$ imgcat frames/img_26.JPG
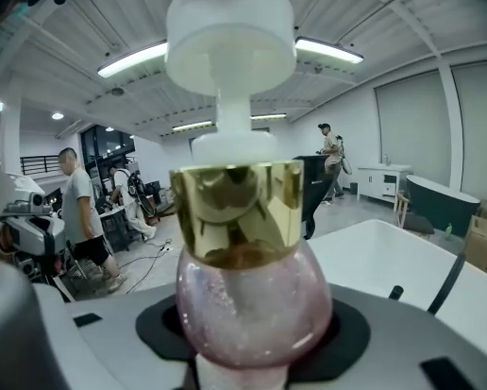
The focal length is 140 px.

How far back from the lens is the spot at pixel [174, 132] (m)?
Around 5.26 m.

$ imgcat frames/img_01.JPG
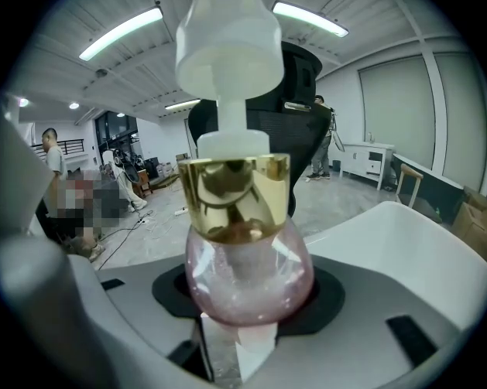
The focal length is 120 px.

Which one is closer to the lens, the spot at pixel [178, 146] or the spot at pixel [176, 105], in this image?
The spot at pixel [176, 105].

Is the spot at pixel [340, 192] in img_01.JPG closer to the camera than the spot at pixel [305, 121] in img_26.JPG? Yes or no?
Yes.

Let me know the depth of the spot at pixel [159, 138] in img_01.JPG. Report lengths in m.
Around 4.27 m.

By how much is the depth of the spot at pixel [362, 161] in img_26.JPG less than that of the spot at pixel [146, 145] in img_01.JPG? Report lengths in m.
1.34 m.

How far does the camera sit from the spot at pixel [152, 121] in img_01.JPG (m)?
Around 3.72 m.

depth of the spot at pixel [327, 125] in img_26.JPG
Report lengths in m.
Around 2.90 m.

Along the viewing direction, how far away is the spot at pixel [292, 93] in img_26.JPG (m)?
Around 3.45 m.

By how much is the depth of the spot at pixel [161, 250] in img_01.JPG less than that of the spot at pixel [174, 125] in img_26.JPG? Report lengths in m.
2.84 m.

